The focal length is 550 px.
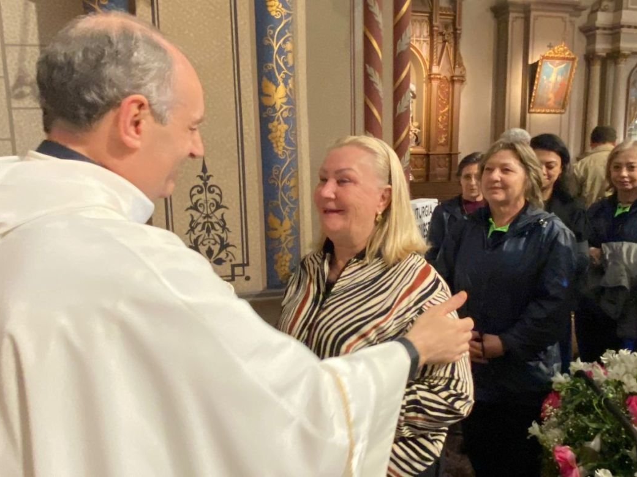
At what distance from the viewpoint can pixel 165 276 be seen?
2.96ft

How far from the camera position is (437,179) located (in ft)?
28.7

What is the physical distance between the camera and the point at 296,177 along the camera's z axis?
2596mm

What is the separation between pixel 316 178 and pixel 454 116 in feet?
21.0

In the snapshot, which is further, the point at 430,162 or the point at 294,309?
the point at 430,162

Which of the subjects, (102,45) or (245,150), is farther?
(245,150)

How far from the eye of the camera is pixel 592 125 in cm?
954

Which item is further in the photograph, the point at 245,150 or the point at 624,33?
the point at 624,33

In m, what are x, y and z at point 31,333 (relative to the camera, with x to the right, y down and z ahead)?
(-0.45, 0.15, 0.85)

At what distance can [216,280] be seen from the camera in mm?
981

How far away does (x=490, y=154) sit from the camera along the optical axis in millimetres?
2397

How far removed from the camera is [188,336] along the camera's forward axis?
0.89 m

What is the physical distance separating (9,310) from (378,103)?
248 cm

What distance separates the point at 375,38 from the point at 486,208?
1.19 metres

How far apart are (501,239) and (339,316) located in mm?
1008

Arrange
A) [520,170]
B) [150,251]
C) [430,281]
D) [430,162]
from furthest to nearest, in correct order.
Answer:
[430,162] > [520,170] > [430,281] > [150,251]

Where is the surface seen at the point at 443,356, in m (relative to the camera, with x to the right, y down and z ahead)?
(0.29, 0.28, 1.30)

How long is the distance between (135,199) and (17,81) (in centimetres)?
162

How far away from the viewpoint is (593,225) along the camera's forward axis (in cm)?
317

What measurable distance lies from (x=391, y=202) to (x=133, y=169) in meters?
0.85

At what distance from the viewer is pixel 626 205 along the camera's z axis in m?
3.04

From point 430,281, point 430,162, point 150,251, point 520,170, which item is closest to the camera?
point 150,251

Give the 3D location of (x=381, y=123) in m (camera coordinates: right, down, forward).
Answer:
(0.35, -0.64, 3.10)
